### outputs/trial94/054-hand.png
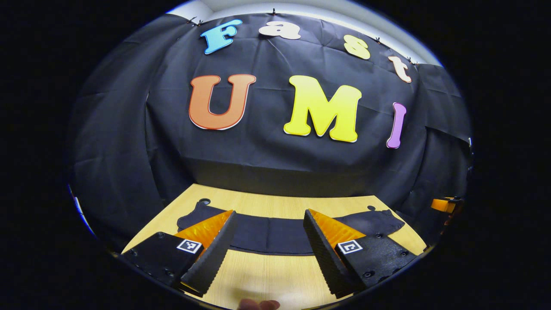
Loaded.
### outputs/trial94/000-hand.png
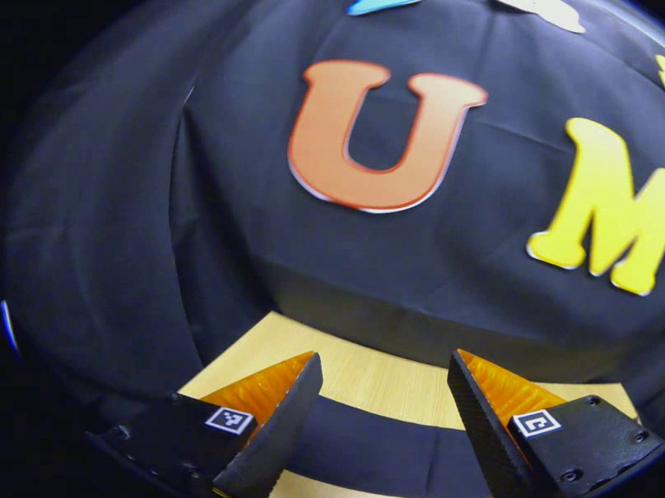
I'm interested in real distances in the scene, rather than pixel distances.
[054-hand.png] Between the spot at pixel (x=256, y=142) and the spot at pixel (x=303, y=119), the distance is 21.8 cm.
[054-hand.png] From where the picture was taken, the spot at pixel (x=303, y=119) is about 52.7 cm away.
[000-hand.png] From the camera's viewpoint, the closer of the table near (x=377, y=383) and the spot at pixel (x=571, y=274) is the spot at pixel (x=571, y=274).
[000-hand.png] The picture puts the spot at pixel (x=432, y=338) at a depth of 46.1 cm.
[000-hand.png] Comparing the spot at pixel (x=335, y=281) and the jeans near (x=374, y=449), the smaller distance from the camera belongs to the jeans near (x=374, y=449).
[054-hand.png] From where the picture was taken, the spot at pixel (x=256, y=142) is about 55.9 cm away.
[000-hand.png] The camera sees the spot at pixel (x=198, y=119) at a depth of 46.3 cm.
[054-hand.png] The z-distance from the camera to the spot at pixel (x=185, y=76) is 46.8 cm.
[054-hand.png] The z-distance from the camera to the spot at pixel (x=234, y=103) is 51.4 cm.
